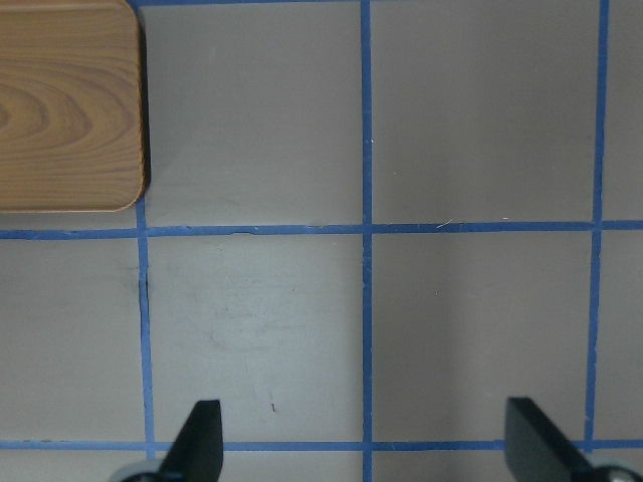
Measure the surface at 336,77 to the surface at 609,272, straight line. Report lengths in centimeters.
Roughly 35.4 centimetres
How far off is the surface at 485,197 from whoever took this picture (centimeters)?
Roughly 48.8 centimetres
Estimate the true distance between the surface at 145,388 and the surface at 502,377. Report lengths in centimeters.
Roughly 39.0 centimetres
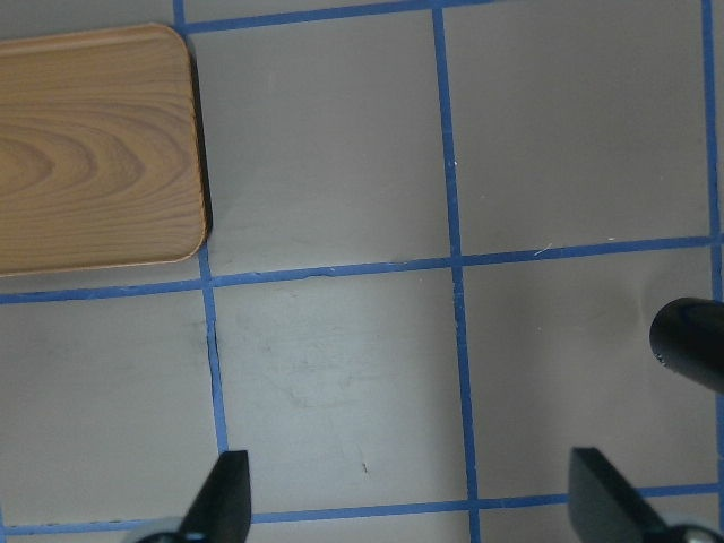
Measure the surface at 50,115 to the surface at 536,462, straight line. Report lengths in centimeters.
Roughly 57.4 centimetres
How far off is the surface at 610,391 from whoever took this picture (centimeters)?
Roughly 50.0 centimetres
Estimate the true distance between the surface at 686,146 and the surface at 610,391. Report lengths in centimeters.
Roughly 24.0 centimetres
